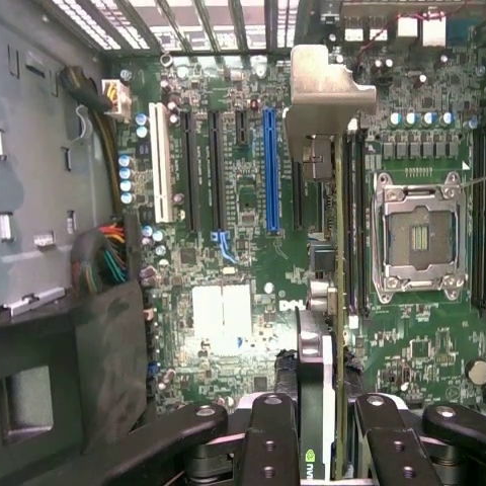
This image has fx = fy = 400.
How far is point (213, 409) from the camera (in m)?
0.100
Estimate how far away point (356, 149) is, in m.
0.306
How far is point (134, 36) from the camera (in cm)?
26.3
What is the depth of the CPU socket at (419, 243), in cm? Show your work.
Real size ≈ 8.3 cm
Opposite edges: (418, 186), (420, 290)
Size in pixels = sqrt((420 - 418)^2 + (290 - 186)^2) = 104 px
Distance from the camera = focal length * real size / size in pixels = 400 * 8.3 / 104 = 31.9 cm
